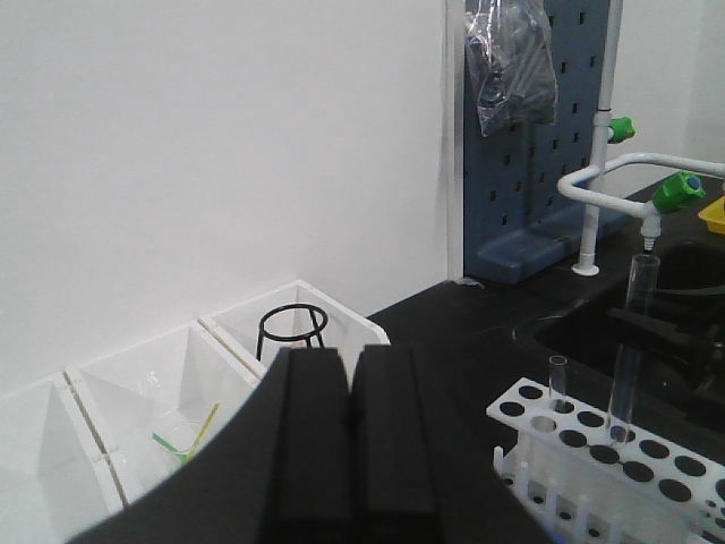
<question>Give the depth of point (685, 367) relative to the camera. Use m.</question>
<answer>0.399 m</answer>
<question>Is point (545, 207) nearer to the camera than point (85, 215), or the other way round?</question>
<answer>point (85, 215)</answer>
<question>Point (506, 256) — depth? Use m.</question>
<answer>0.972 m</answer>
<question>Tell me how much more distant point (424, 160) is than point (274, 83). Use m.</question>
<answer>0.200 m</answer>
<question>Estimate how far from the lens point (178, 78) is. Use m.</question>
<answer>0.627 m</answer>
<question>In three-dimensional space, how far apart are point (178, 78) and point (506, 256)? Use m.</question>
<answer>0.616 m</answer>
